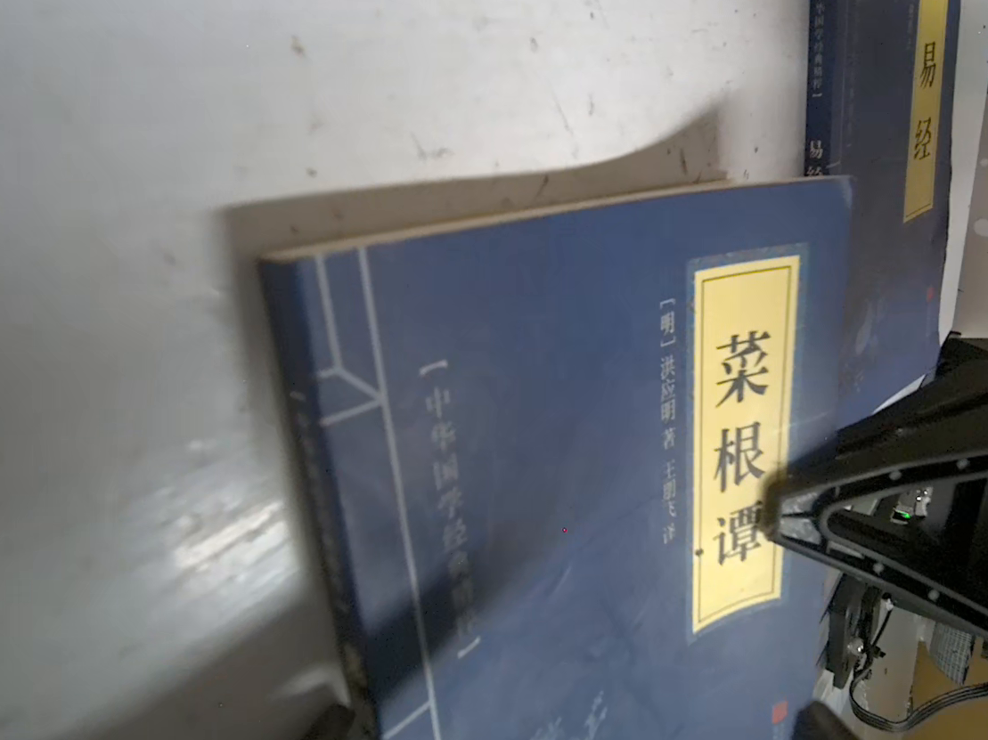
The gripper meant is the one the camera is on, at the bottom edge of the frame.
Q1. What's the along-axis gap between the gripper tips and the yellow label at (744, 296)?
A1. 73 millimetres

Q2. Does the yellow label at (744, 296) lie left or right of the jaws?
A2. right

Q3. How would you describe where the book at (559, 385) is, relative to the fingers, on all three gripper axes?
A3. left 1 millimetre, up 40 millimetres and forward 34 millimetres

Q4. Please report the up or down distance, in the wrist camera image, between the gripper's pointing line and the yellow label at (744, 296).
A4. up 43 millimetres

